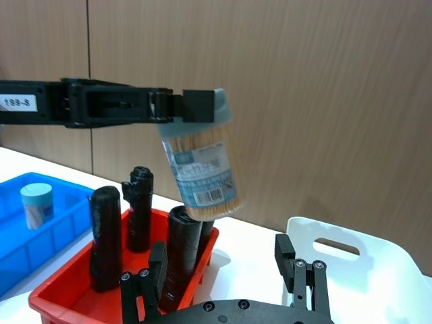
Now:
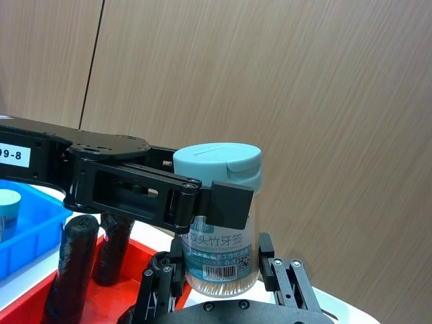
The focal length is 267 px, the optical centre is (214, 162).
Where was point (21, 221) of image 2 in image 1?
[57, 208]
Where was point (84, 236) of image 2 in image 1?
[108, 202]
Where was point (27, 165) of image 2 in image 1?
[35, 110]
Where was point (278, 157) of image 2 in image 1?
[278, 110]
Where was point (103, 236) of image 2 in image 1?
[128, 209]
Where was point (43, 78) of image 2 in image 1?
hidden
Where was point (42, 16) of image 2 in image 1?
[36, 23]
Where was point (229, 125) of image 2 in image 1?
[226, 89]
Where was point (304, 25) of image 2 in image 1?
out of view
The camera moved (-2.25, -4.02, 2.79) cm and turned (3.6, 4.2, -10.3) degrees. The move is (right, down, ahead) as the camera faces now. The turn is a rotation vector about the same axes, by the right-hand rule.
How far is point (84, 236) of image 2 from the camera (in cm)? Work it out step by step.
Match in image 1: (108, 202)
Lens distortion: small
With the camera's turn undone = (108, 202) rotated by (-3.6, -4.2, 10.3) degrees = (76, 199)
Parallax in y = 199 − 236 = -37 px
Pixels from centre = 199 − 162 = 37 px
Depth = (focal length × move down − pixels from centre × move ahead) ÷ parallax = (267 × (-4.02) − 37 × 2.79) ÷ (-37) = (-1073.34 − 103.23) ÷ (-37) = -1176.57 ÷ (-37) = 31.8 cm
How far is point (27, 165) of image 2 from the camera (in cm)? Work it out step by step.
Match in image 1: (35, 110)
Lens distortion: small
With the camera's turn undone = (35, 110) rotated by (-3.6, -4.2, 10.3) degrees = (20, 91)
Parallax in y = 91 − 165 = -74 px
Pixels from centre = 91 − 162 = -71 px
Depth = (focal length × move down − pixels from centre × move ahead) ÷ parallax = (267 × (-4.02) − (-71) × 2.79) ÷ (-74) = (-1073.34 − (-198.09)) ÷ (-74) = -875.25 ÷ (-74) = 11.8 cm
